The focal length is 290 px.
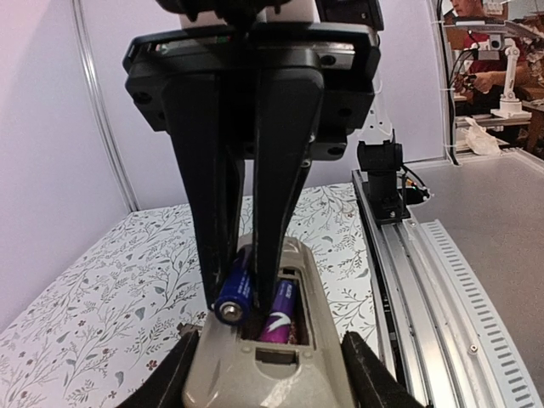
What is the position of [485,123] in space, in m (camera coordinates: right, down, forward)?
(0.906, -0.320, 0.955)

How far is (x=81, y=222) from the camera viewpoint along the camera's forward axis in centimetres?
71.1

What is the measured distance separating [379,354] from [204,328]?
0.867ft

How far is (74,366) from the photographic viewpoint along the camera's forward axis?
31.1 cm

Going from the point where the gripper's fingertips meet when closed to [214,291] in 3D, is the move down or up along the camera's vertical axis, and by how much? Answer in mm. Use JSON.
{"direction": "up", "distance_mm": 23}

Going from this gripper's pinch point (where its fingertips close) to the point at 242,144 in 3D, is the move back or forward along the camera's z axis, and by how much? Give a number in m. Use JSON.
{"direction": "forward", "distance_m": 0.038}

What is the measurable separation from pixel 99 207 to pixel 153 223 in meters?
0.212

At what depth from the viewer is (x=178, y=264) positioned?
0.533 metres

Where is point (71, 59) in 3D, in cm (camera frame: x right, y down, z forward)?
(-61.9, -43.9, 68.9)

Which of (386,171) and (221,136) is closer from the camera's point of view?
(221,136)

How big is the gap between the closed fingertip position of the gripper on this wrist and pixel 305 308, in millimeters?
19

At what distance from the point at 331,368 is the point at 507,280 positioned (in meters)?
0.377

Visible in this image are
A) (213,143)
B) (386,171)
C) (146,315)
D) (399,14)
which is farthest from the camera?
(399,14)

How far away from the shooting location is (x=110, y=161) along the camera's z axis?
0.866m

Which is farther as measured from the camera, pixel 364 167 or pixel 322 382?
pixel 364 167

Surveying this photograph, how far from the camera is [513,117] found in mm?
892

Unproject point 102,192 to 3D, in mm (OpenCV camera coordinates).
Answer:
(-529, -24, 815)

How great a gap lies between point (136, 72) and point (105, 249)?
2.338 feet

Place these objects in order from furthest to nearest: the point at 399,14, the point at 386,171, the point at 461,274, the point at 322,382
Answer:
the point at 399,14
the point at 386,171
the point at 461,274
the point at 322,382

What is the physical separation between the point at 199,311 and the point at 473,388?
1.201ft

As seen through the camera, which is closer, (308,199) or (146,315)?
(146,315)

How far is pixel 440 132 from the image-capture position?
700 millimetres

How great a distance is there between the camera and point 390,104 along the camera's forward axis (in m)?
0.700

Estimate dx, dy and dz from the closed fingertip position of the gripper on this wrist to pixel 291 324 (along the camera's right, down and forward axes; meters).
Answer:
(0.007, -0.008, 0.002)

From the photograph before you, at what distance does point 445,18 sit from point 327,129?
731 mm

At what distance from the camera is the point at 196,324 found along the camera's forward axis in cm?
37.5

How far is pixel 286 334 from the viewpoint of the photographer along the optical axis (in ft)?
0.290
